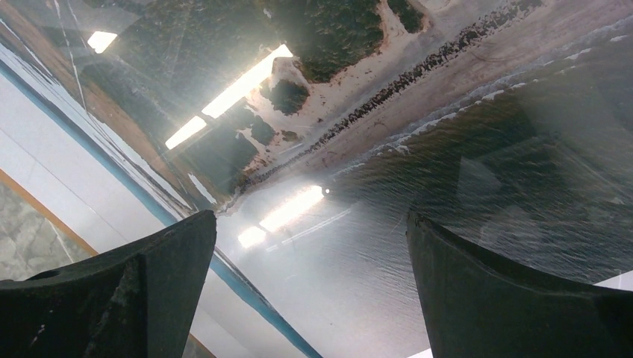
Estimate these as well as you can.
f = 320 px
what is distance between the point at <110, 213> and the point at <81, 297>
Measure in millimeters. 140 mm
From this vantage point, how far off is the point at <110, 213> in millimeters? 186 mm
Say which is nearer to the lens: the point at <81, 297> or the point at <52, 179>. the point at <81, 297>
which of the point at <581, 333> and the point at <348, 282> does the camera see from farther away the point at <348, 282>
Distance from camera to the point at <288, 145>: does it exceed 300 mm? (yes/no) no
Distance of the point at <370, 309> from the lens in millimeters? 182 mm
I'd like to know the distance between the point at <288, 145> and the point at <52, 179>. Measure in millimeters. 143 mm
